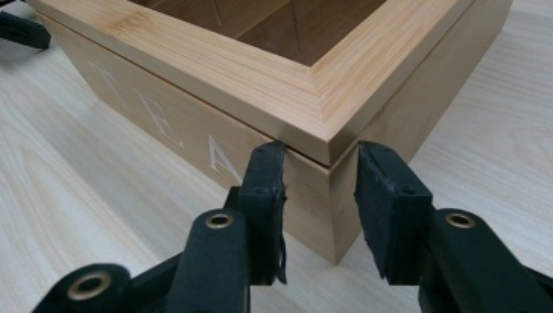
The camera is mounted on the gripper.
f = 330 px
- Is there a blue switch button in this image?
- no
- Where in the image do you see the tea box, and how far from the camera (in metres)? (Use "none" if it's out of view.)
- (199,61), 0.11 m
